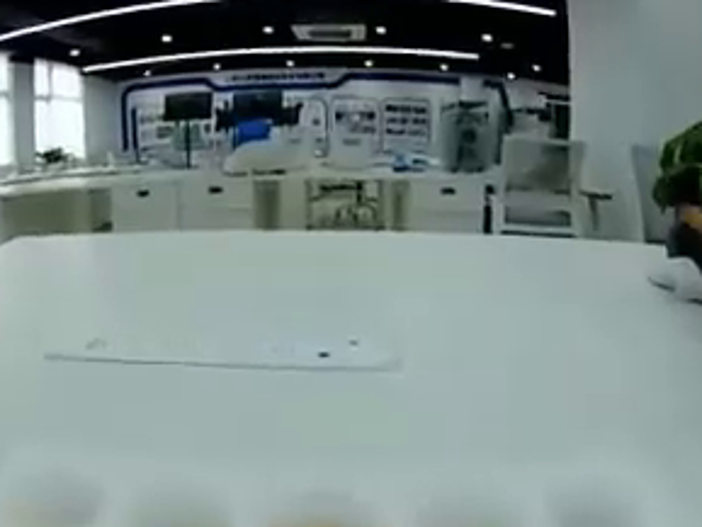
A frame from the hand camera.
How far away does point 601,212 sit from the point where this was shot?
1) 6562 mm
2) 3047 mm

2) 3047 mm

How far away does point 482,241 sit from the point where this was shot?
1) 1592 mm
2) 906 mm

2) 906 mm

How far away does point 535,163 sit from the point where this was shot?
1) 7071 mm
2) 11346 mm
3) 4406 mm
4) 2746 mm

4) 2746 mm

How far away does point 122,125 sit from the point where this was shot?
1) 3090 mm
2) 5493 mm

2) 5493 mm

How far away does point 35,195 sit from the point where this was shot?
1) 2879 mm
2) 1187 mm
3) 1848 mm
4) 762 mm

1) 2879 mm

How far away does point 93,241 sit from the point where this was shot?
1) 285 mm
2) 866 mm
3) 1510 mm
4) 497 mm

2) 866 mm

